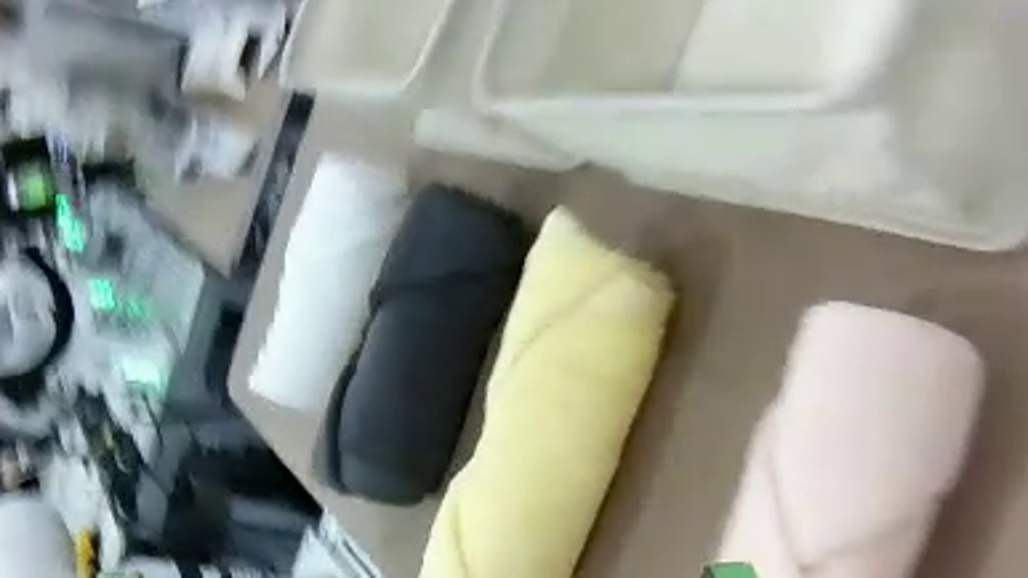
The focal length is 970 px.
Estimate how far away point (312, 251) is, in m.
0.779
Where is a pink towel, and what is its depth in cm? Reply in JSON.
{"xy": [856, 454], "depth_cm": 31.5}
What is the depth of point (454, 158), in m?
0.764
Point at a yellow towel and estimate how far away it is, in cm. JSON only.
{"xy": [584, 334], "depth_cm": 47.1}
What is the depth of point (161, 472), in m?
2.050
